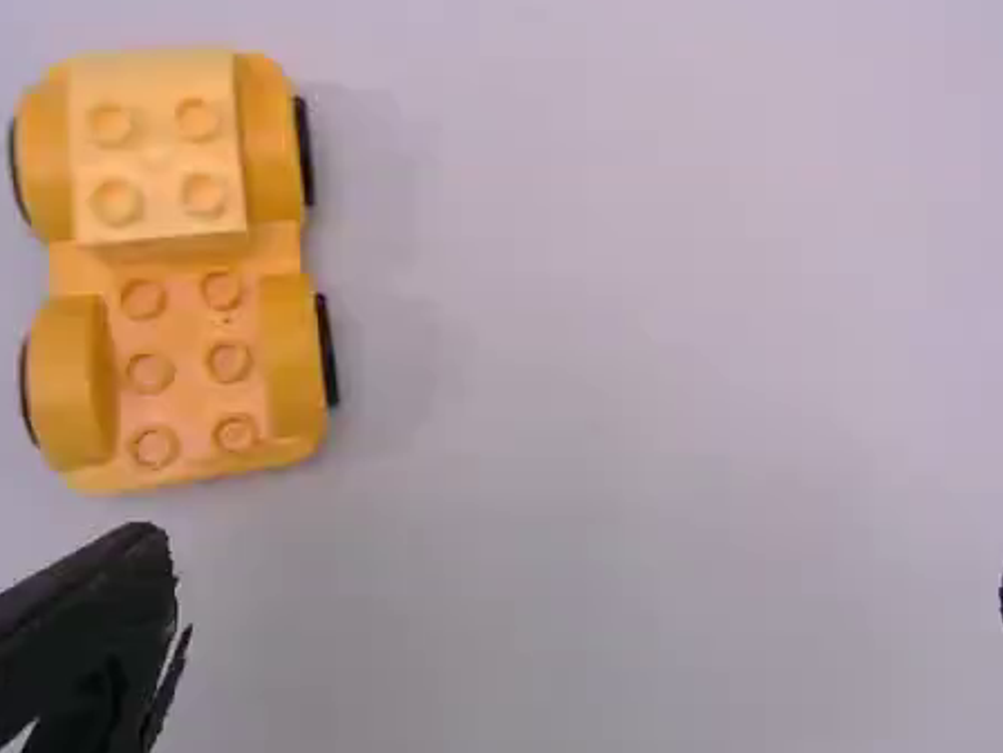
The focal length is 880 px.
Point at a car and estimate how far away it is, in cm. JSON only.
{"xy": [175, 355], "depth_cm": 18.8}
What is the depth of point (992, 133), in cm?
28.7
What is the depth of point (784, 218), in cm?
25.9
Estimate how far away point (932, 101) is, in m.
0.282
